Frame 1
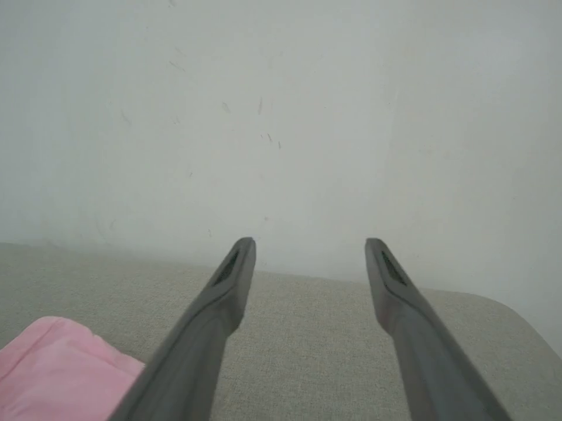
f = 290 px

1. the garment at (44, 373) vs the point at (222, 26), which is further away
the point at (222, 26)
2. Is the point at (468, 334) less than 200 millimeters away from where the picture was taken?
no
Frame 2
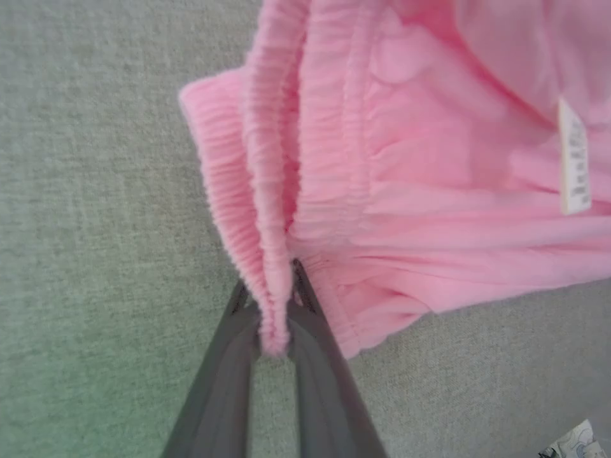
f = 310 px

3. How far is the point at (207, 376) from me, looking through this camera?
61 millimeters
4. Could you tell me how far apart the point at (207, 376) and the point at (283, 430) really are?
61 millimeters
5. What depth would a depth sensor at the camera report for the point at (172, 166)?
92 millimeters
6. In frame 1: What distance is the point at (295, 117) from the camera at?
533 millimeters
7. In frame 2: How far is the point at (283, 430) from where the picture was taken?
105 millimeters
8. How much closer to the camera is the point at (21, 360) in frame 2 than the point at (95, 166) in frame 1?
544 millimeters
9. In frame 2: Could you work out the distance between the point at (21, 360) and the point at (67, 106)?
70 millimeters
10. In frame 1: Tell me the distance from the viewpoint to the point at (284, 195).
572 millimeters
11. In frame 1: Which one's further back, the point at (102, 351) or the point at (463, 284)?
the point at (463, 284)
